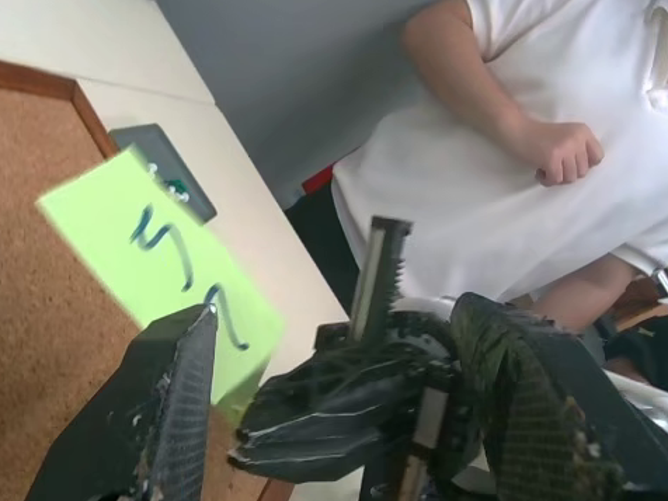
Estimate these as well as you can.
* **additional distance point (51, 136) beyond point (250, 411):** 181 millimetres.
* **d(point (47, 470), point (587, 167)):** 813 millimetres.
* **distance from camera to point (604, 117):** 788 millimetres.
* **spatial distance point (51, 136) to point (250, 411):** 247 millimetres.
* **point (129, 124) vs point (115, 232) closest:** Point (115, 232).
